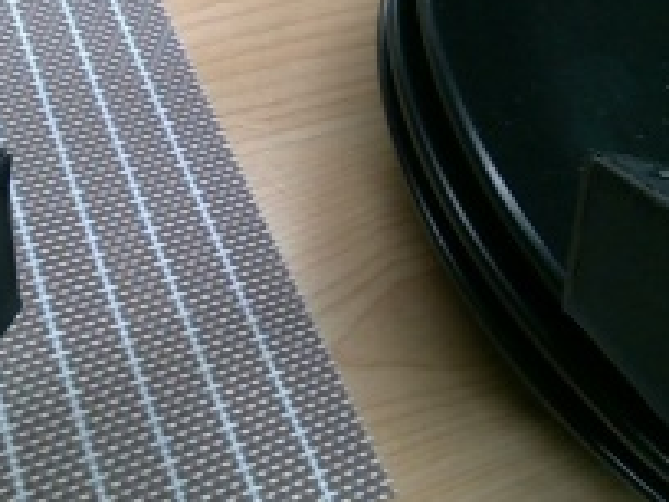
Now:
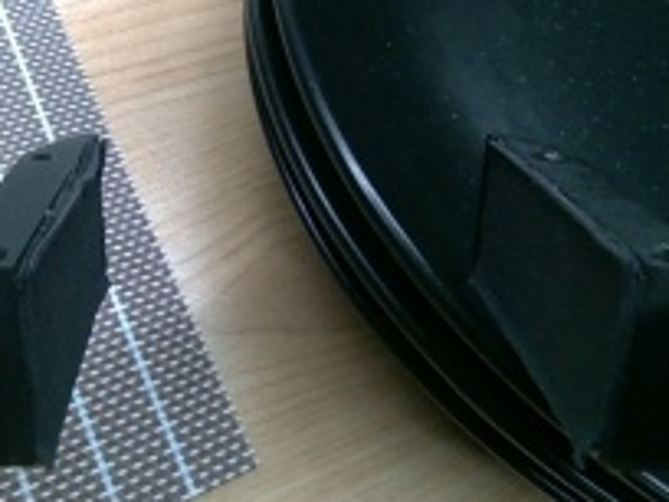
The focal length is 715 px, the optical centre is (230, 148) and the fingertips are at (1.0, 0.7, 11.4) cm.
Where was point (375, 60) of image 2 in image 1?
[508, 115]
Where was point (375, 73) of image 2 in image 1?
[510, 126]
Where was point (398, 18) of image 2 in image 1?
[524, 74]
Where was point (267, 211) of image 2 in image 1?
[392, 250]
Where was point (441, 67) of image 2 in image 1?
[566, 122]
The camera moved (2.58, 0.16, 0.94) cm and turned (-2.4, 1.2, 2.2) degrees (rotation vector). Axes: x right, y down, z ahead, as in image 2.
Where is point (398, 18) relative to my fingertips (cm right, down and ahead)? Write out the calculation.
Match in image 1: (524, 74)
Lens distortion: small
Without the rotation = (524, 74) rotated by (2.4, -1.2, -2.2) degrees = (505, 33)
Parallax in x = 505 - 398 = 107 px
Pixels from centre = 505 - 230 = 275 px
Depth = (focal length · move right - pixels from centre · move ahead) / parallax = (715 · 2.58 - 275 · 0.94) / 107 = (1844.7 - 258.5) / 107 = 1586.2 / 107 = 14.8 cm
Right of the camera = (x - centre x) · depth / focal length = (398 - 230) · 14.8 / 715 = 3.5 cm
Down from the camera = (y - centre y) · depth / focal length = (18 - 148) · 14.8 / 715 = -2.7 cm
From the fingertips = (right, down, depth) - fingertips = (3.5, -2.7, 14.8) - (1.0, 0.7, 11.4) = (2.5, -3.4, 3.4) cm
Between the fingers? no
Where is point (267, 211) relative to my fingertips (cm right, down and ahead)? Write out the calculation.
Match in image 1: (392, 250)
Lens distortion: small
Without the rotation = (392, 250) rotated by (2.4, -1.2, -2.2) degrees = (379, 213)
Parallax in x = 379 - 267 = 112 px
Pixels from centre = 379 - 230 = 149 px
Depth = (focal length · move right - pixels from centre · move ahead) / parallax = (715 · 2.58 - 149 · 0.94) / 112 = (1844.7 - 140.06) / 112 = 1704.64 / 112 = 15.2 cm
Right of the camera = (x - centre x) · depth / focal length = (267 - 230) · 15.2 / 715 = 0.8 cm
Down from the camera = (y - centre y) · depth / focal length = (211 - 148) · 15.2 / 715 = 1.3 cm
From the fingertips = (right, down, depth) - fingertips = (0.8, 1.3, 15.2) - (1.0, 0.7, 11.4) = (-0.2, 0.6, 3.8) cm
Between the fingers? no
